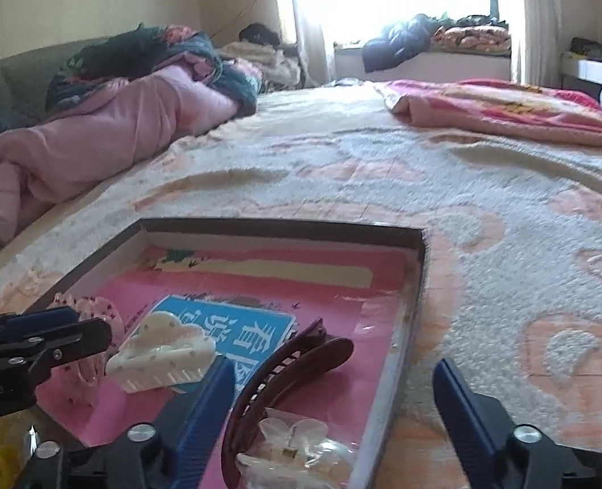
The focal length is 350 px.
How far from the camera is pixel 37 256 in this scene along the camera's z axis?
43.8 centimetres

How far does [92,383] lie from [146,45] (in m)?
1.31

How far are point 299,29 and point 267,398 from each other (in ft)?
8.50

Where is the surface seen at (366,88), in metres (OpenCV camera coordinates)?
(0.276, -0.704, 1.437)

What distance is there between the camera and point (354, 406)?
0.548ft

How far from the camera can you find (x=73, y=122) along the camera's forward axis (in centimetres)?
65.6

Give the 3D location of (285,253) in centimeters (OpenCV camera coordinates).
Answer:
(-1.3, 0.8, 30.1)

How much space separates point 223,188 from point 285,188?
0.11 meters

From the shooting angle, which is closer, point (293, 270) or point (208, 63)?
point (293, 270)

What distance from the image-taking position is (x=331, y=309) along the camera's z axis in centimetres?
23.9

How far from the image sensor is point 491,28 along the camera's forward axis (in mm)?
2020

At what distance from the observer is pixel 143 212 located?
0.49 m

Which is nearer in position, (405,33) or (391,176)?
(391,176)

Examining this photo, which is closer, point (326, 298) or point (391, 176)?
point (326, 298)

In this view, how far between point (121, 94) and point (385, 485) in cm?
93.4

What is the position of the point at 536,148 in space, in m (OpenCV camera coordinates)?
(0.393, -0.174, 0.483)

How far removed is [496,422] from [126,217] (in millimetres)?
536

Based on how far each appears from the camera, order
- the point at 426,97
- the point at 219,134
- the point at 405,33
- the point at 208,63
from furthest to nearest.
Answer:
the point at 405,33
the point at 208,63
the point at 219,134
the point at 426,97

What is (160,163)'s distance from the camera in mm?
690

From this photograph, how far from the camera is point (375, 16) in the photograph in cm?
247.5

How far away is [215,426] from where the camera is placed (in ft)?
0.30

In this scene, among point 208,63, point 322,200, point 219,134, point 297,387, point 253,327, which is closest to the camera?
point 297,387

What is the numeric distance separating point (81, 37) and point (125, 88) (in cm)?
129.3
